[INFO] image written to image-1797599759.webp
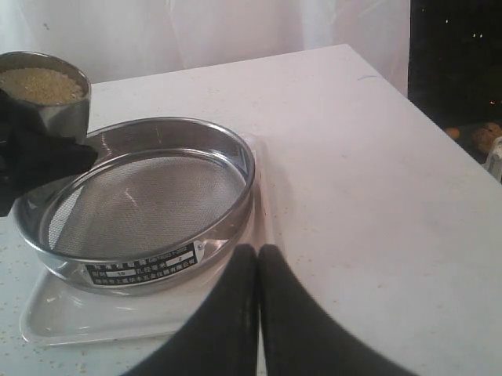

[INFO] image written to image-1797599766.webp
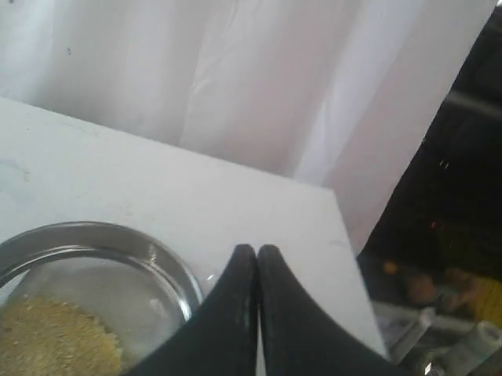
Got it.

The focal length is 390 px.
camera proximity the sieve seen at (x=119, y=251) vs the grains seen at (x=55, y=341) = grains
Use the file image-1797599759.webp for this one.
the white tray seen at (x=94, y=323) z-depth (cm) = 29.4
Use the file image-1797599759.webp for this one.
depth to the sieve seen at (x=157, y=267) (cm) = 28.8
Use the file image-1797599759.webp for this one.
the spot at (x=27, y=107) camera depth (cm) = 26.4
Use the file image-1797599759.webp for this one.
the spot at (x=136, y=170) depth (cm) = 44.2
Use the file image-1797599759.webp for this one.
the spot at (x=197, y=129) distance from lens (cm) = 42.5
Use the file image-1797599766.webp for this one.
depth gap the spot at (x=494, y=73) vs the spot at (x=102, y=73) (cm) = 65.9
